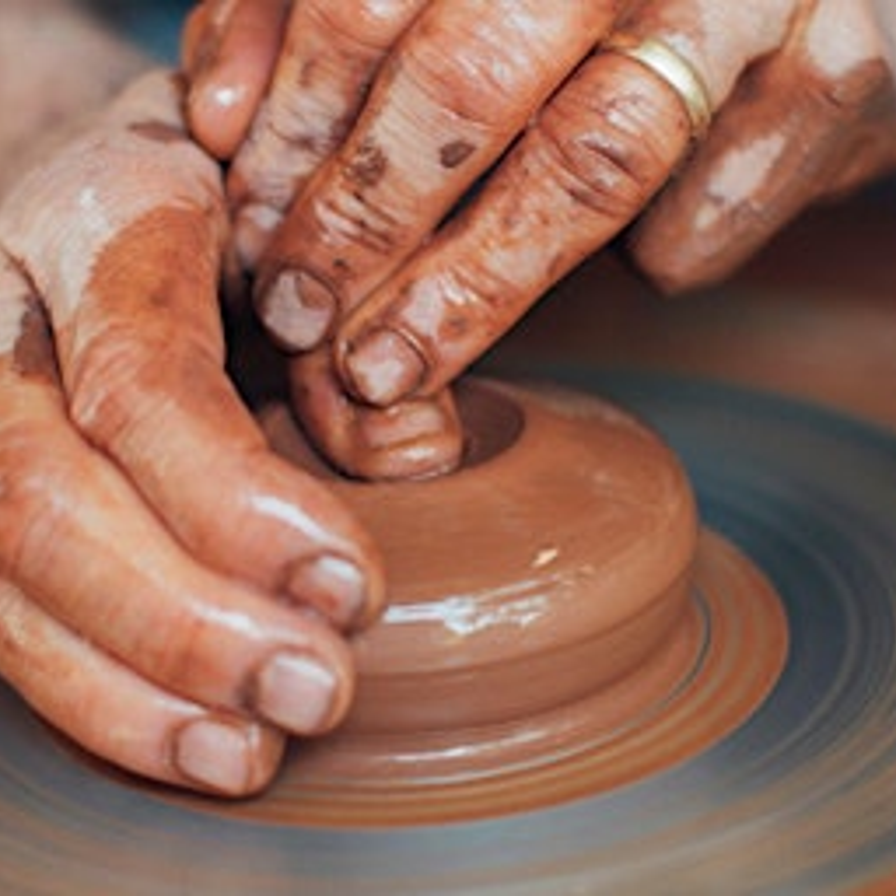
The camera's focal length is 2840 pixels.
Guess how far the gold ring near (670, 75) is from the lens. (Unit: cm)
The estimated depth of the gold ring near (670, 75) from the camera is 48.1 cm.

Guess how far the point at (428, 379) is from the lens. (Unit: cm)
The estimated depth of the point at (428, 379) from the camera is 48.9 cm.

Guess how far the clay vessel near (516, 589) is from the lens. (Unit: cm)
The estimated depth of the clay vessel near (516, 589) from the camera is 46.6 cm.

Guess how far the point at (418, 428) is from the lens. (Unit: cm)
The estimated depth of the point at (418, 428) from the camera is 49.2 cm.

